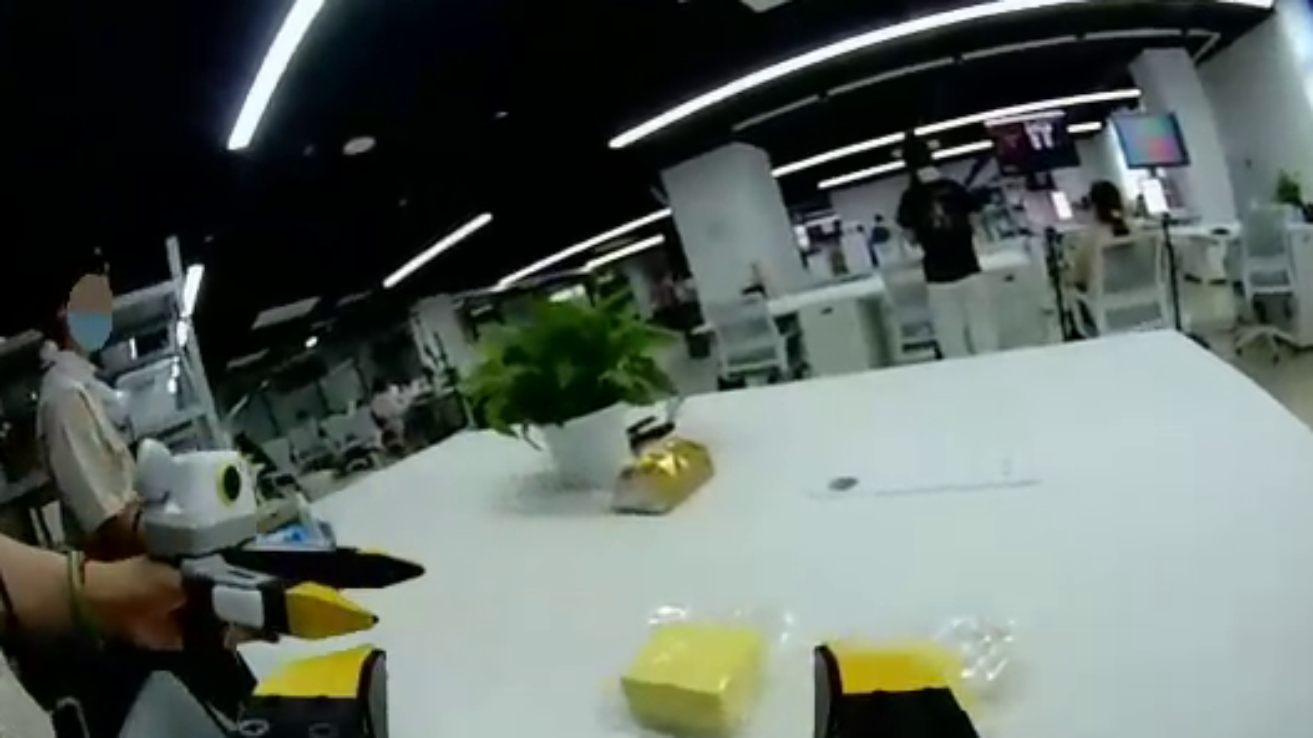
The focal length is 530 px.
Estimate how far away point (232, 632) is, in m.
0.269
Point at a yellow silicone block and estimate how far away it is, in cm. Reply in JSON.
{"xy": [691, 681], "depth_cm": 31.4}
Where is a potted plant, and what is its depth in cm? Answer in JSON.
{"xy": [559, 375], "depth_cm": 81.2}
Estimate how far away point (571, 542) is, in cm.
71.5
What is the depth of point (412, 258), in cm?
514.7
